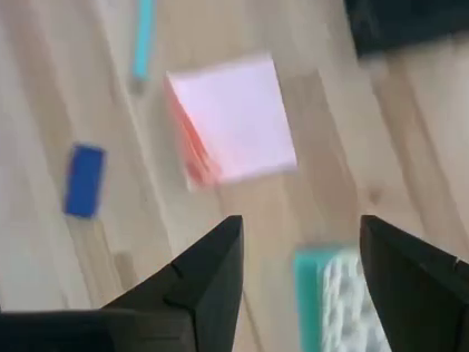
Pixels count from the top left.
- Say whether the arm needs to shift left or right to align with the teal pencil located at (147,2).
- Left.
